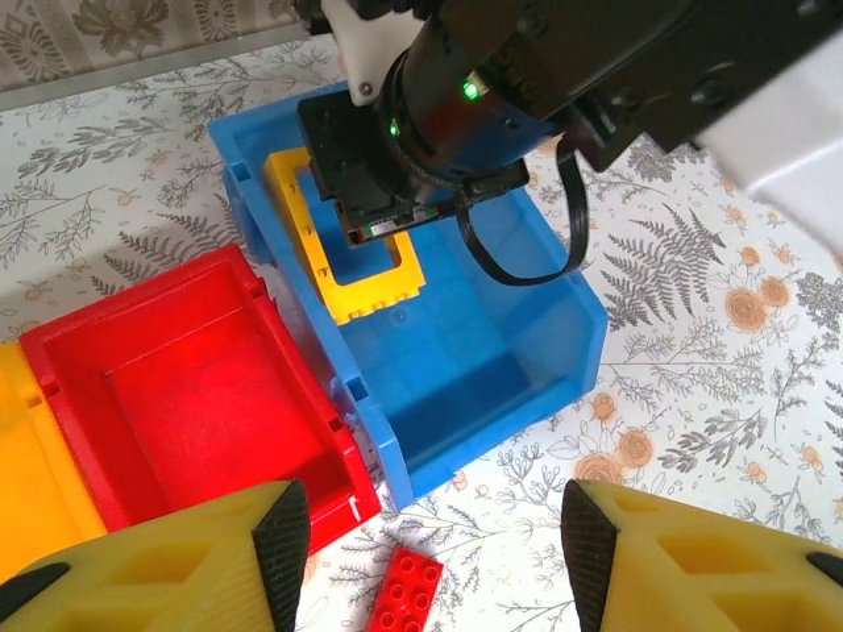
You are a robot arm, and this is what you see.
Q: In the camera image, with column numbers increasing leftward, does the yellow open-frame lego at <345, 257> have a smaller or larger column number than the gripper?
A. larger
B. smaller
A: A
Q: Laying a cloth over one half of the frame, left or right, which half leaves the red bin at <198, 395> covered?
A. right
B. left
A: B
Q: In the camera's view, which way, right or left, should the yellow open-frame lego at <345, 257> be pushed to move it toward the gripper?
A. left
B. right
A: B
